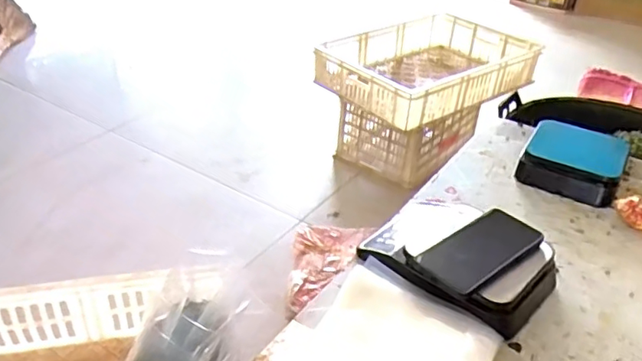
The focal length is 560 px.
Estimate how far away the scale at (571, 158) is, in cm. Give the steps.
Edge pixels: (525, 145), (621, 177)
Real span ~ 16.8 cm
Span in the image = sqrt((621 - 525)**2 + (177 - 145)**2) = 101 px
Distance = focal length * real span / span in the image = 560 * 16.8 / 101 = 93.1 cm
